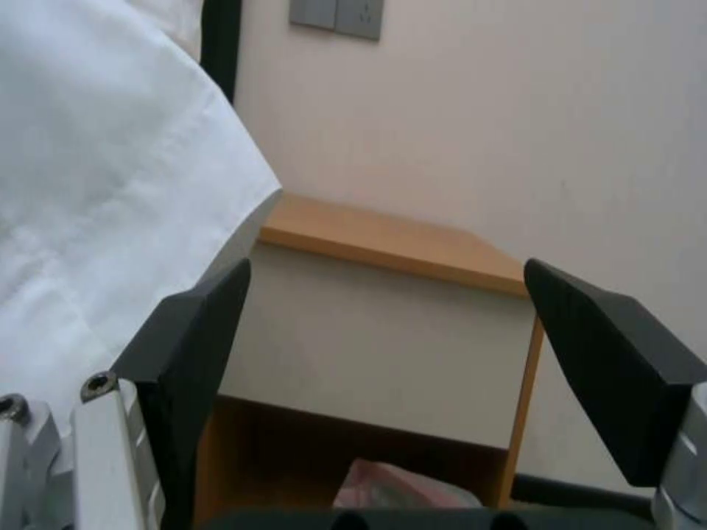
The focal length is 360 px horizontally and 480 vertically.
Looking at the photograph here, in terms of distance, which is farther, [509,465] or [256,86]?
[256,86]

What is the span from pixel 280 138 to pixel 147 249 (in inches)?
23.66

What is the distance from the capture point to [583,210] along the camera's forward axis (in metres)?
0.71

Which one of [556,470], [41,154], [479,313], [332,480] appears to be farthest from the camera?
[556,470]

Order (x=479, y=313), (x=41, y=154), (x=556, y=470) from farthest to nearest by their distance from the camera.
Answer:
(x=556, y=470)
(x=479, y=313)
(x=41, y=154)

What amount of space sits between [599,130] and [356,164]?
1.551ft

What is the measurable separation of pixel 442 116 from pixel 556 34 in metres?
0.23

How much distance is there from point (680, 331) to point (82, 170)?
99.9cm

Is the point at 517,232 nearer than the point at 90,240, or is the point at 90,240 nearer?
the point at 90,240

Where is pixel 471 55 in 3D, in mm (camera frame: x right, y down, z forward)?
(221, -295, 675)

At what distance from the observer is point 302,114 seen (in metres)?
0.70

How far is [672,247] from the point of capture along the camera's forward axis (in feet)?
2.35

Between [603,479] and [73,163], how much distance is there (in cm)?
100.4

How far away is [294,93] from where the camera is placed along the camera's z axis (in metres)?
0.69

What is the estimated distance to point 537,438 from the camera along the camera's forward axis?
77.9 centimetres

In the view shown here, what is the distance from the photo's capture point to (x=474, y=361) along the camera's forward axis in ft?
1.35

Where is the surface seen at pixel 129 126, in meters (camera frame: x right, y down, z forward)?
(-0.085, -0.039, 0.135)

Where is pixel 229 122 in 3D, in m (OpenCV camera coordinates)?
(-0.052, -0.044, 0.149)

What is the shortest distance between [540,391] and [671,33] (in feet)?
1.86

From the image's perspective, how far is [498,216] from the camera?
715mm

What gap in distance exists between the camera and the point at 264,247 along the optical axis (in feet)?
1.28

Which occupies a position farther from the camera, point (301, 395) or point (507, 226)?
point (507, 226)

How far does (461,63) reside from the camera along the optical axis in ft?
2.22
